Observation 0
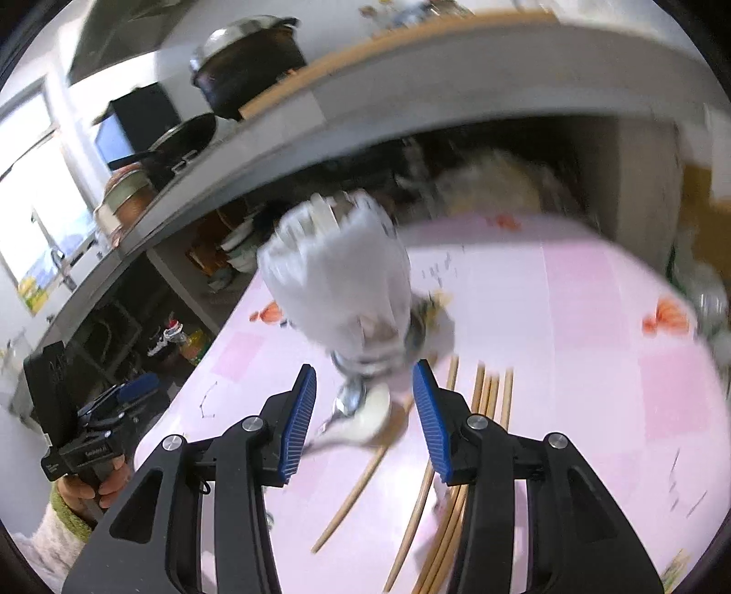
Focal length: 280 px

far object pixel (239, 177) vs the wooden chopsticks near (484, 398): Pixel (239, 177)
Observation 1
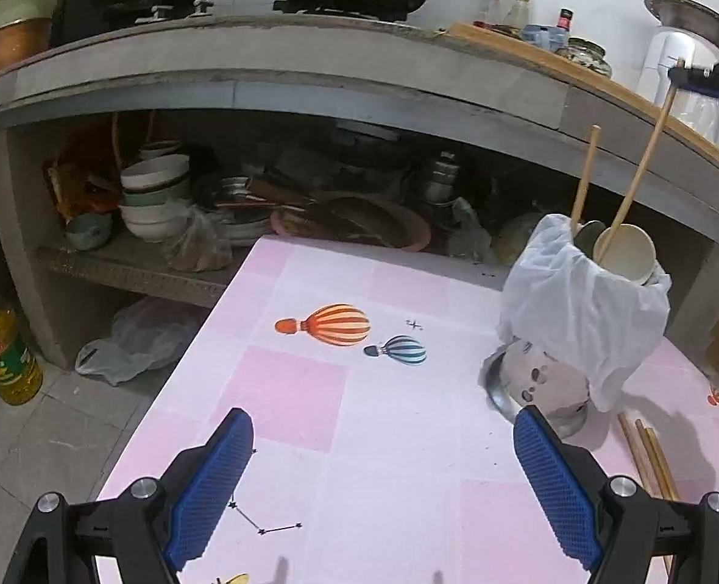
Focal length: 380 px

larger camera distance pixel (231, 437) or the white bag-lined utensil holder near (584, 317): The white bag-lined utensil holder near (584, 317)
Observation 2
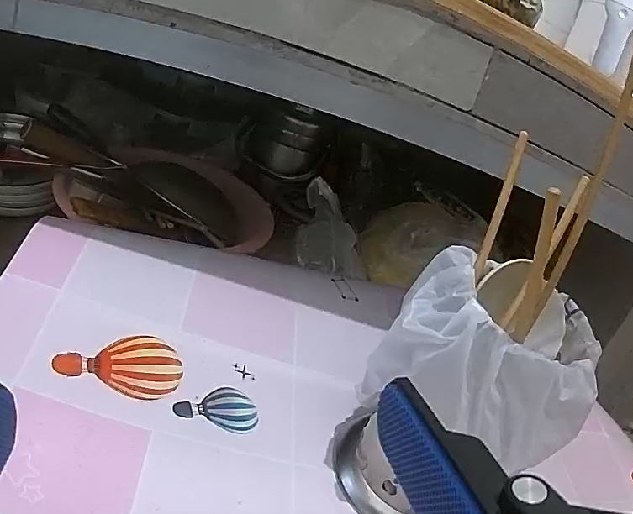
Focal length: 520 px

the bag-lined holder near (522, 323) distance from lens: 12.0 inches
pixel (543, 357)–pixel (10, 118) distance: 26.8 inches
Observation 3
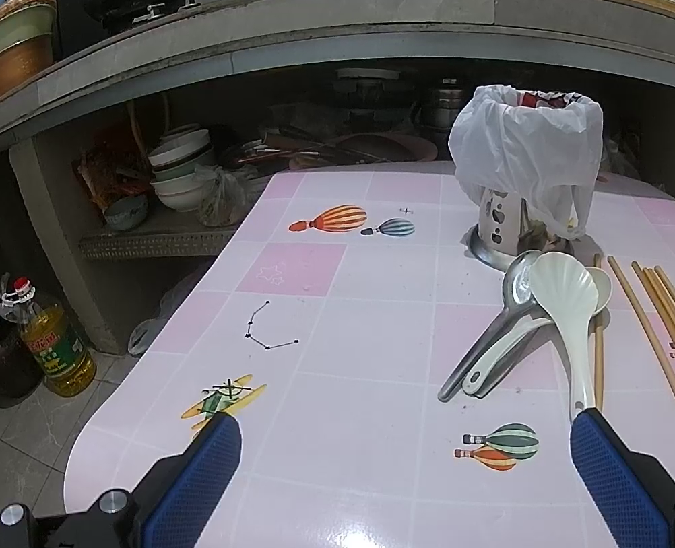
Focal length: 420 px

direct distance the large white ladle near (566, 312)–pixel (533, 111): 6.6 inches
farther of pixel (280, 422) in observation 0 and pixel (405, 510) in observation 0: Pixel (405, 510) in observation 0
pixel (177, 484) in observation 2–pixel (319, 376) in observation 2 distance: 6.5 inches
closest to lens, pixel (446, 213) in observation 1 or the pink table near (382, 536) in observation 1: The pink table near (382, 536) in observation 1
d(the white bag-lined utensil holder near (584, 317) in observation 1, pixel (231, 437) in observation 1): 9.4 inches
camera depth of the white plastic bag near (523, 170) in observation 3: 12.5 inches
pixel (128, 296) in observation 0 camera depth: 43.0 inches
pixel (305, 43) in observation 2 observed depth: 13.6 inches
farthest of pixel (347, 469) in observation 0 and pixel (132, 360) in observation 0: Pixel (132, 360) in observation 0
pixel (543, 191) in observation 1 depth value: 31.6 inches
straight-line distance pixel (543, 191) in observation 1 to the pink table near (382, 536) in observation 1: 32.9 inches
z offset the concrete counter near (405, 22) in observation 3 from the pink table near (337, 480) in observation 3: 8.5 inches
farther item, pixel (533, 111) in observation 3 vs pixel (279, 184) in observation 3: Pixel (279, 184) in observation 3
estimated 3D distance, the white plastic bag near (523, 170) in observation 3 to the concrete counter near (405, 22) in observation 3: 10.6 inches
